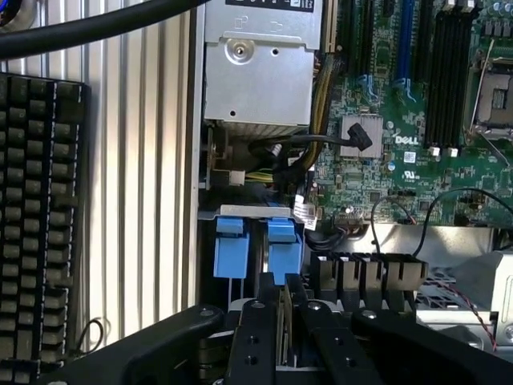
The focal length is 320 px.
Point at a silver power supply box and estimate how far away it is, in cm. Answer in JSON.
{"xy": [262, 42], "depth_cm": 18.0}
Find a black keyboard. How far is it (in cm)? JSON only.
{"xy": [42, 110], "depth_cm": 30.1}
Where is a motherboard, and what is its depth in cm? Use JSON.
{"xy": [426, 80], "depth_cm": 33.7}
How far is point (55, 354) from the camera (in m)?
0.327
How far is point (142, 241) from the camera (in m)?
0.359
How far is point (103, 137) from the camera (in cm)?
34.4
